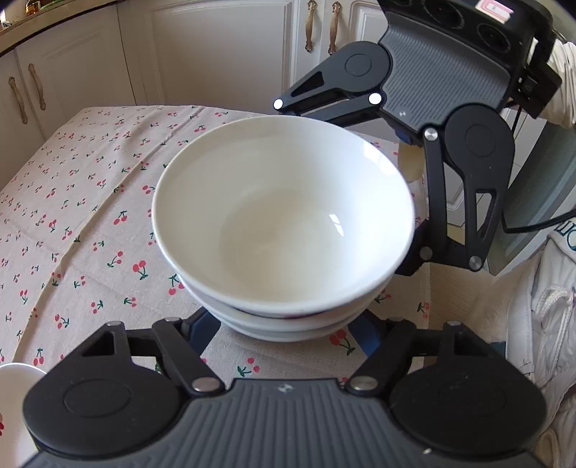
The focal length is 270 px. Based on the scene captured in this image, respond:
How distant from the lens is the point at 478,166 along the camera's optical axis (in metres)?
0.11

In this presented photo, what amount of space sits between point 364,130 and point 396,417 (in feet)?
2.40

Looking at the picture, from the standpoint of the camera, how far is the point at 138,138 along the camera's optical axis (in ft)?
0.96

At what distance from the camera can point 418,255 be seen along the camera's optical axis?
129 millimetres

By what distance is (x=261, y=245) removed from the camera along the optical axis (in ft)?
0.48

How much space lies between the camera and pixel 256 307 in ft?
0.25

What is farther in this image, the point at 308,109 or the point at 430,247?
the point at 308,109

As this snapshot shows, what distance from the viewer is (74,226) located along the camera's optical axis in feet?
0.69

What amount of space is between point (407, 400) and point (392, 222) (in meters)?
0.08

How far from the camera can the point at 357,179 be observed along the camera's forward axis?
136 millimetres

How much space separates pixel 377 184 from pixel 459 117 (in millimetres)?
62

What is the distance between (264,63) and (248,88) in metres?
0.09

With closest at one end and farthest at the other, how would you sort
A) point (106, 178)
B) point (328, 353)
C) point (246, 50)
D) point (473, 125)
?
1. point (473, 125)
2. point (328, 353)
3. point (106, 178)
4. point (246, 50)

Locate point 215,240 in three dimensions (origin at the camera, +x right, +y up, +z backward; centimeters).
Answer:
(-3.6, 0.1, -13.6)

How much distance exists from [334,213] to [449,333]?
9.0 cm

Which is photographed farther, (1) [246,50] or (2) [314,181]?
(1) [246,50]

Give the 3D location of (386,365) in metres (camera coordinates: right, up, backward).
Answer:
(0.029, -0.036, -0.068)

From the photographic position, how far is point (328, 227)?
15.1 centimetres

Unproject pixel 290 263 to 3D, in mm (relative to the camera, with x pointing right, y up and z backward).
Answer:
(3, -12, -145)

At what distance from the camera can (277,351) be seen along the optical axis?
15.6 cm

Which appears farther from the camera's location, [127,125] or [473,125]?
[127,125]

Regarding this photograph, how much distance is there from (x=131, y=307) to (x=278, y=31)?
0.67 metres

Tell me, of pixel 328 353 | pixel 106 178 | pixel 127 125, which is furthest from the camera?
pixel 127 125
